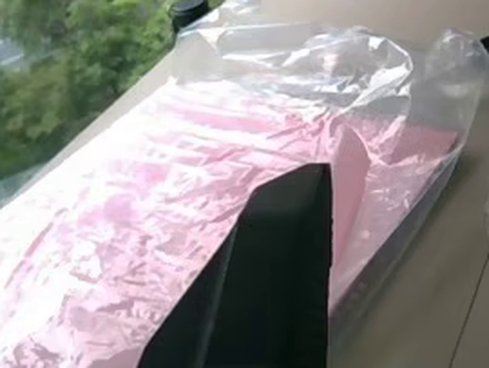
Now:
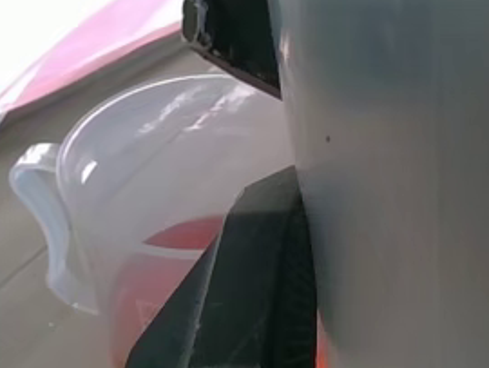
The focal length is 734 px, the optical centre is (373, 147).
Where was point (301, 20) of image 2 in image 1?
moved
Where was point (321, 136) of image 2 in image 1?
moved
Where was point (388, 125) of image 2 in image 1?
moved
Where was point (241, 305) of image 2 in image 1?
on the gripper
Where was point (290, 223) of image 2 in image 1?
on the gripper
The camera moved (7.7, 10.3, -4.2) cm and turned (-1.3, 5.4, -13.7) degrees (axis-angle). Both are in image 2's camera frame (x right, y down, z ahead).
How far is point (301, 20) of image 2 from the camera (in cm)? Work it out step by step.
Same point in image 1: it moved, so can't triangulate
Estimated depth ≈ 7.8 cm
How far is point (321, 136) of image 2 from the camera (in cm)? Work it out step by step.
Same point in image 1: it moved, so can't triangulate
Estimated depth ≈ 8.2 cm
